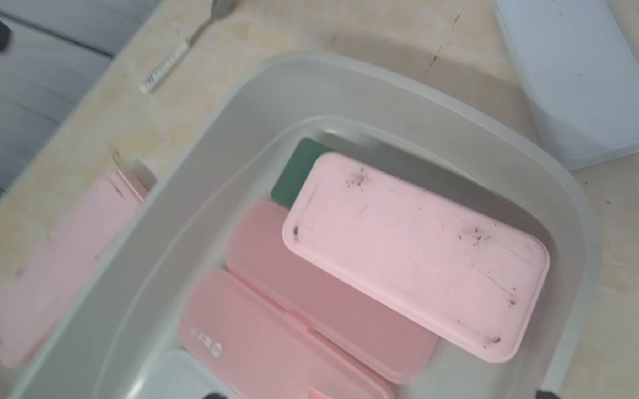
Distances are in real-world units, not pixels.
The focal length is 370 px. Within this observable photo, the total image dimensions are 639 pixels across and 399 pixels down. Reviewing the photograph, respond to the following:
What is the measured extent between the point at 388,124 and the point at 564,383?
0.247 m

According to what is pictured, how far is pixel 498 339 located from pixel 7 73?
65.3 cm

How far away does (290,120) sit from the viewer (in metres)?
0.385

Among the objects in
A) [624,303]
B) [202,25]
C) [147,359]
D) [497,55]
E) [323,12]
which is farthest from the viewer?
[202,25]

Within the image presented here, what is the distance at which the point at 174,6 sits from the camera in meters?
0.559

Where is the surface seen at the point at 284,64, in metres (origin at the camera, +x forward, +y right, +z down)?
(0.339, -0.028, -0.113)

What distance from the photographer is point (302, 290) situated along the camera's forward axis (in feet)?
1.127

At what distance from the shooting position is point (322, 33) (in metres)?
0.445

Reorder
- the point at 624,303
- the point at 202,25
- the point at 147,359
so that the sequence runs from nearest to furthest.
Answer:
the point at 624,303 → the point at 147,359 → the point at 202,25

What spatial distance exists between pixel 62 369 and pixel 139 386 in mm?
74

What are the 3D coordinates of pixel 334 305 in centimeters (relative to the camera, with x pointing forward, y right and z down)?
(32.7, 1.7, 8.6)

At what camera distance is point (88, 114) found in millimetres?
538

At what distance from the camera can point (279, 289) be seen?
0.354 metres

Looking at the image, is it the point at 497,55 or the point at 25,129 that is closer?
the point at 497,55

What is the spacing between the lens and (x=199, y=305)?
1.269 feet

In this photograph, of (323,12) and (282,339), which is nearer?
(282,339)

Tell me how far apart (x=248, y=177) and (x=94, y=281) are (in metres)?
0.147

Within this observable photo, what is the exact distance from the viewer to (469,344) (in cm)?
24.3

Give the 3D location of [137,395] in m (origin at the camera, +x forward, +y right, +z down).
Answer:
(0.396, -0.168, 0.174)

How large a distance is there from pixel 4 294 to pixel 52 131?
24.0cm

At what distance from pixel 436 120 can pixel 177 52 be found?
0.377 meters

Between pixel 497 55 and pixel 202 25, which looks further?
pixel 202 25

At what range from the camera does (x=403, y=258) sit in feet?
0.914
